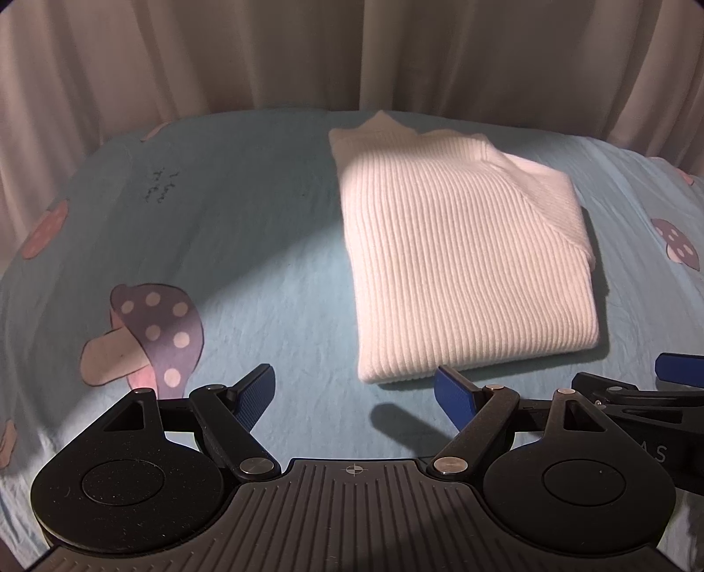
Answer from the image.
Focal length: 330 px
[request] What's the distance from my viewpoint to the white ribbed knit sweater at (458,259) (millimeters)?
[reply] 205 mm or so.
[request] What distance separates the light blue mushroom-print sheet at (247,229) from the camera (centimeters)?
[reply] 28.9 cm, roughly.
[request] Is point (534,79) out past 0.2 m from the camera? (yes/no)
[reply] yes
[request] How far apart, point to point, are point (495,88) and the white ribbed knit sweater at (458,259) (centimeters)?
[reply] Close to 41.7 cm.
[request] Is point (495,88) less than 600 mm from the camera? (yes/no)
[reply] yes
